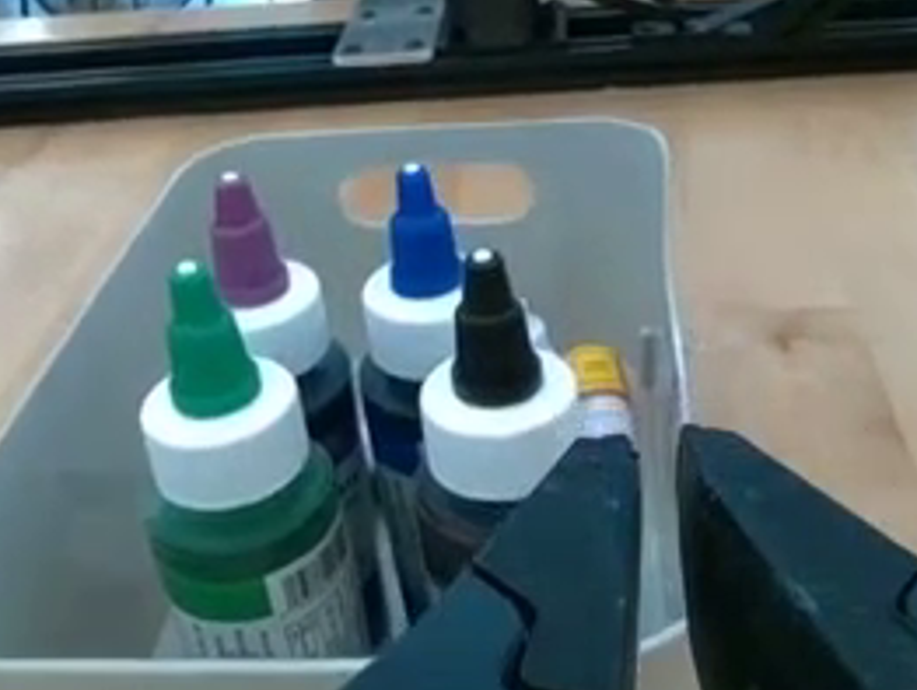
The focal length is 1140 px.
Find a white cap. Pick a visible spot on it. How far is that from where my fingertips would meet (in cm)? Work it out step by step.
Where the fingertips would meet: pixel (643, 459), depth ≈ 11.0 cm
White cap: pixel (229, 460), depth ≈ 19.1 cm
Ahead = object depth - fingertip depth = 19.1 - 11.0 = 8.1 cm
Right of the fingertips ≈ -6.2 cm
Down from the fingertips ≈ 1.5 cm
Distance = √(ahead² + right² + down²) = √(8.1² + (-6.2)² + 1.5²) = 10.3 cm
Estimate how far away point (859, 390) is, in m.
0.343
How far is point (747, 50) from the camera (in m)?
0.548
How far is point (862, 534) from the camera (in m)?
0.080
